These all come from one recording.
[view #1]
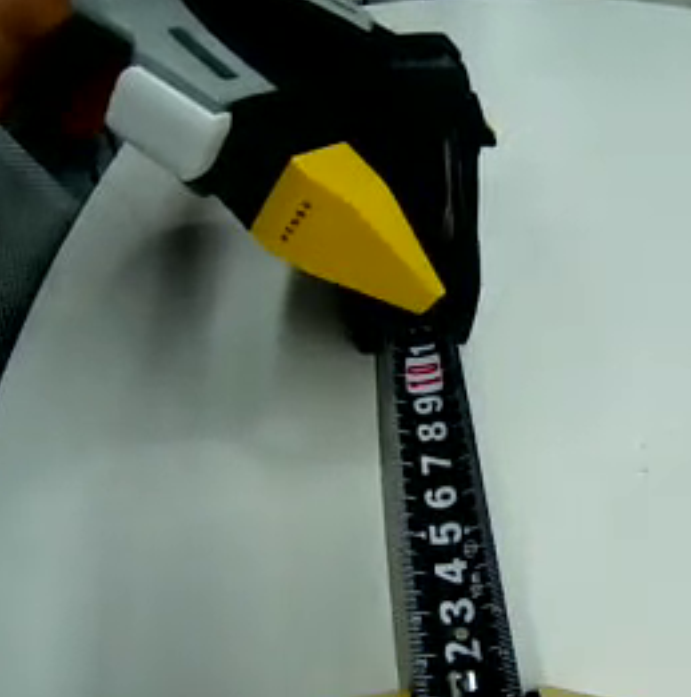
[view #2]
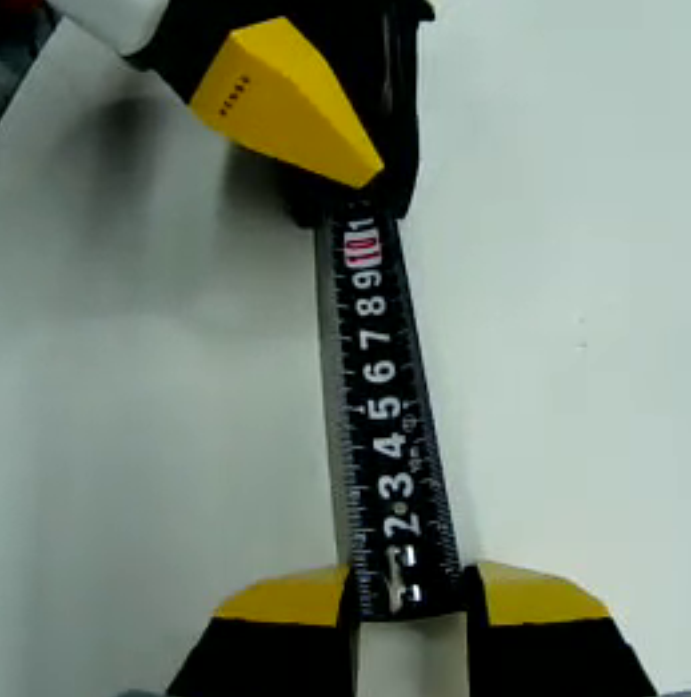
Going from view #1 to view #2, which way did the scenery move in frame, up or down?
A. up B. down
A. up
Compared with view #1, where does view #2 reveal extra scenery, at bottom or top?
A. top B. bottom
B. bottom
